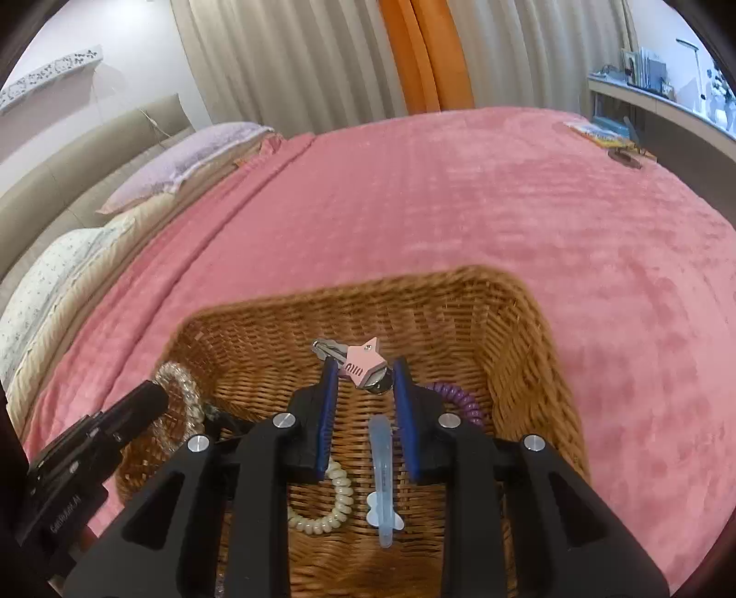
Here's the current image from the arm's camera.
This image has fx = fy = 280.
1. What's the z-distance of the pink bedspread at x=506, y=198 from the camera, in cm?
34
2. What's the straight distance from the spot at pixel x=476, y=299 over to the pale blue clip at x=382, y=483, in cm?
12
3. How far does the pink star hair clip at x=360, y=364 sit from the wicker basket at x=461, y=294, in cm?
9
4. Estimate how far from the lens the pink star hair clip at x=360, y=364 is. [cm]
13
